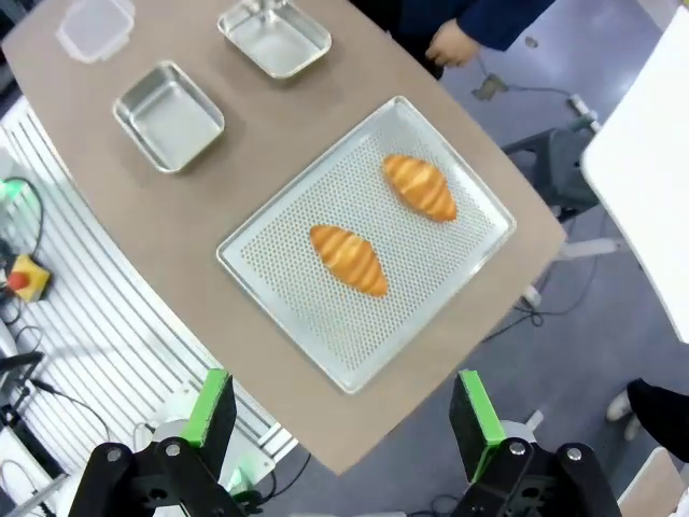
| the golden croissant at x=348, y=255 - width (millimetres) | 66 |
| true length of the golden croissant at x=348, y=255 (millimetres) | 131 |
